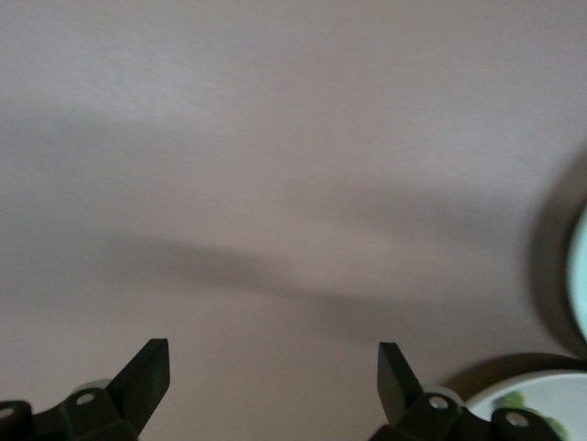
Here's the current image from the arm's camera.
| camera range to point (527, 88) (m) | 0.228 |
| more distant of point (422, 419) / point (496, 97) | point (496, 97) |
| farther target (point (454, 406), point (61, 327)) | point (61, 327) |
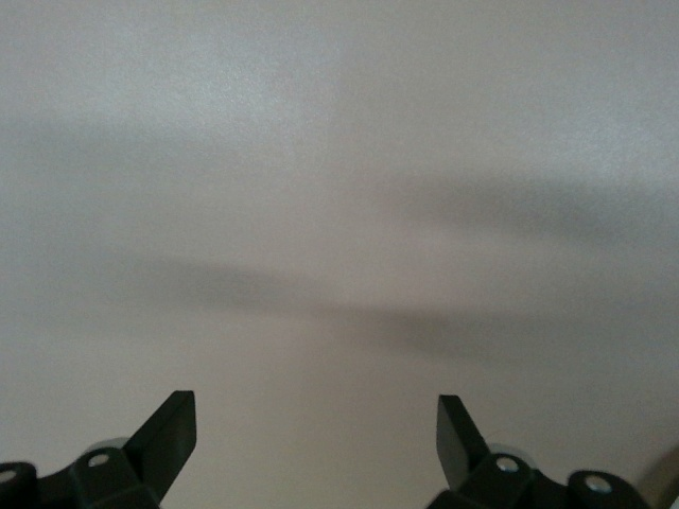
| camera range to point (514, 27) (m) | 0.231 |
